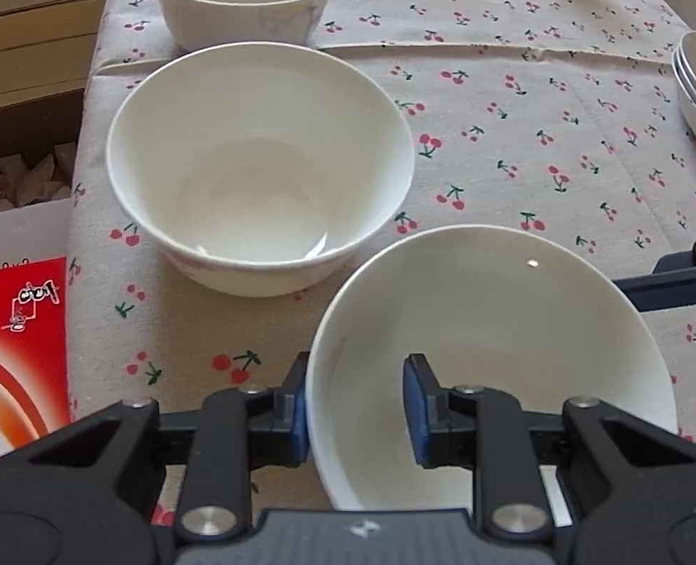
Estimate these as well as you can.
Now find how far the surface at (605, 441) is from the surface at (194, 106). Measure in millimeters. I get 195 millimeters.
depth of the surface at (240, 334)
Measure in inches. I'd say 8 inches.
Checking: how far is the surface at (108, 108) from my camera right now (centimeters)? Roughly 25 centimeters from the viewpoint.
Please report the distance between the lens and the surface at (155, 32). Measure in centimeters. Maybe 28 centimeters.
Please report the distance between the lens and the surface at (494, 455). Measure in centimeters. Approximately 8 centimeters.
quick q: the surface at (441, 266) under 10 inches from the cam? yes
